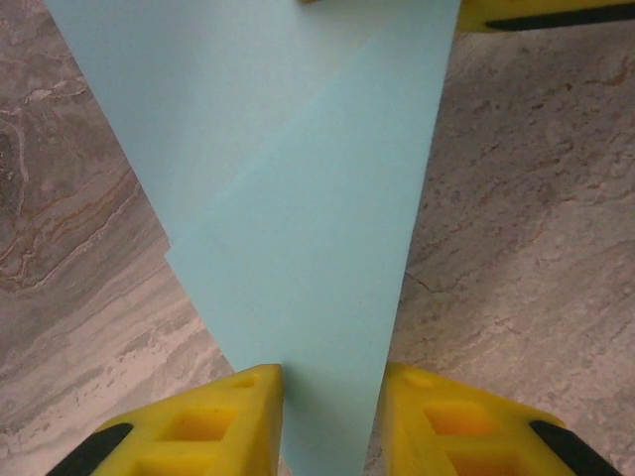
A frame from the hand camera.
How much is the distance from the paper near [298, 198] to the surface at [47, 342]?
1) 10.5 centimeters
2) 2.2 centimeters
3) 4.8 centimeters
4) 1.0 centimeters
1) 10.5 centimeters
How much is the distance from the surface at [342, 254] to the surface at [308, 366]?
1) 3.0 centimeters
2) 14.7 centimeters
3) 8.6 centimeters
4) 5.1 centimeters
1) 3.0 centimeters
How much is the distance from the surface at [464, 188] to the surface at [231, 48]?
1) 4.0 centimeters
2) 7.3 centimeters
2) 7.3 centimeters
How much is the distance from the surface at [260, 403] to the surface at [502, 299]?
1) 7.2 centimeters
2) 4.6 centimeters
1) 7.2 centimeters
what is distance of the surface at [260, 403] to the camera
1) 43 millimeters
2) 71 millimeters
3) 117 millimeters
2) 71 millimeters
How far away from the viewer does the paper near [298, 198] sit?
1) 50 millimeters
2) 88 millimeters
2) 88 millimeters
